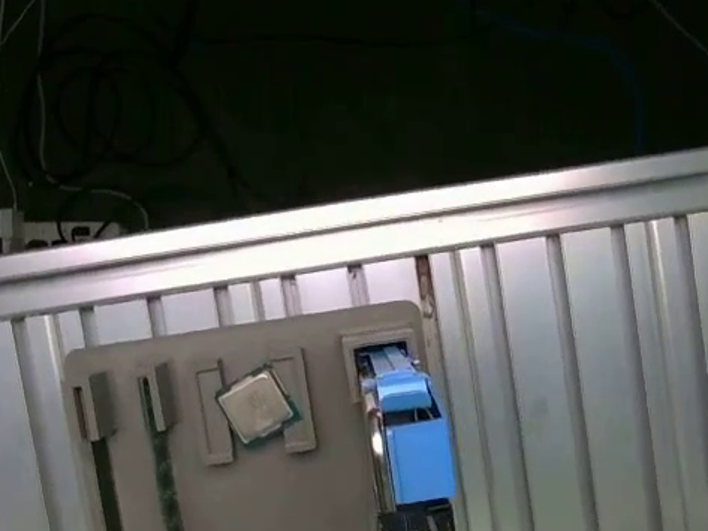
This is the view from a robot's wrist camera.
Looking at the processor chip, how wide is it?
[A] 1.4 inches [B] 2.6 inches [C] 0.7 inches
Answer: A
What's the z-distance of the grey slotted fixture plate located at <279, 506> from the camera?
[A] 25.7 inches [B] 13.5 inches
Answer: B
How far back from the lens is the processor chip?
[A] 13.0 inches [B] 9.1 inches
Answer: A
